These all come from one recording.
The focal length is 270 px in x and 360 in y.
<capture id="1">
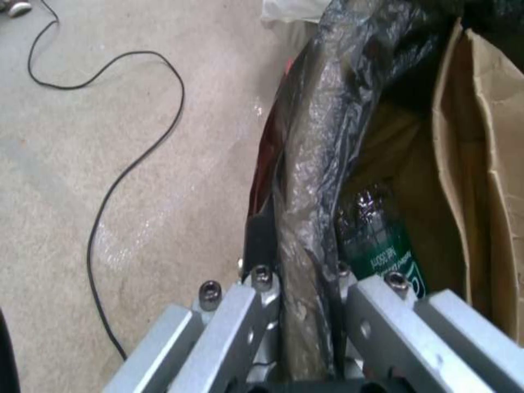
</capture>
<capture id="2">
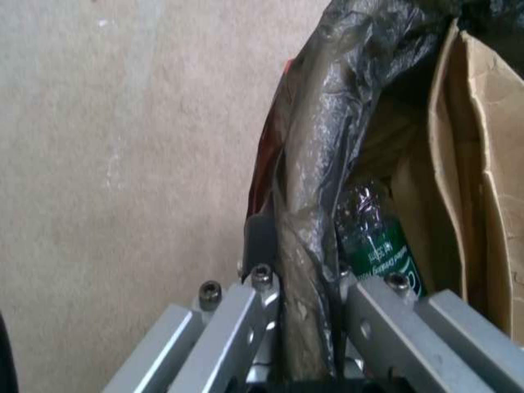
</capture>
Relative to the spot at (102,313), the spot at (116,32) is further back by 164mm.
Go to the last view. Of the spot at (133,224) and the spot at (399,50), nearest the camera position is the spot at (399,50).
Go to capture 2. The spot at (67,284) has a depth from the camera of 334mm.
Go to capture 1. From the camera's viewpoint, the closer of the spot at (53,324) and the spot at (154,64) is the spot at (53,324).
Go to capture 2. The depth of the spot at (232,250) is 385mm.
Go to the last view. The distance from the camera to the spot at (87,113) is 422mm.
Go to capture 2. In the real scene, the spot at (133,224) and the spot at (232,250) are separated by 141mm, point to point.
